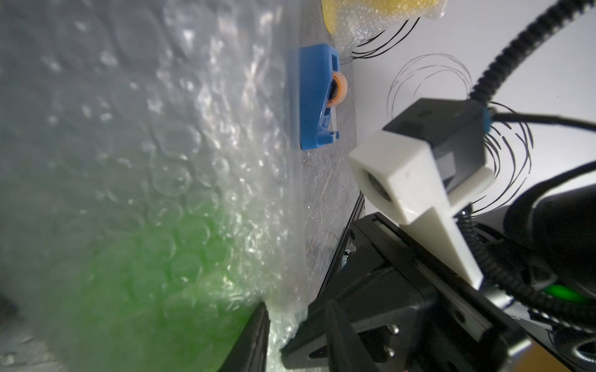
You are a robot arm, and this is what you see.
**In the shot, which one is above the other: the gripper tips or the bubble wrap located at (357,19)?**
The bubble wrap located at (357,19) appears above the gripper tips in the shot.

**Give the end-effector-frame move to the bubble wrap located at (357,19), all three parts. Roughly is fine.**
Travel 102 mm to the right, 166 mm up and 365 mm forward.

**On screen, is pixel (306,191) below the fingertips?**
No.

